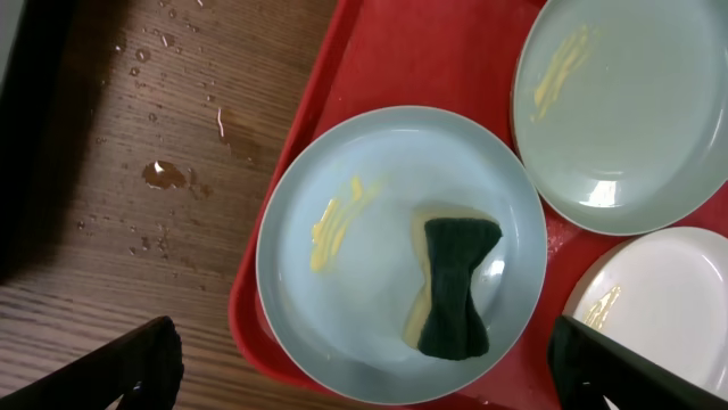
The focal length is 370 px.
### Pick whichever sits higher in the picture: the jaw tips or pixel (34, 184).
pixel (34, 184)

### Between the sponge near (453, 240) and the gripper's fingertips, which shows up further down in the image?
the gripper's fingertips

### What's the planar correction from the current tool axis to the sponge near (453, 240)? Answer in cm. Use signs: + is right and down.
[5.3, 4.3]

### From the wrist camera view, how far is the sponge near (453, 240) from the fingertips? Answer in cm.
13.6

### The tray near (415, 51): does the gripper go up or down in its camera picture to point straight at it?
up

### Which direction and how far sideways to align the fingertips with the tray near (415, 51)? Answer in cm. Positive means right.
3.4

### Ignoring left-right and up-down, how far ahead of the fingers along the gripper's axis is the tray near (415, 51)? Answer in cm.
18.5

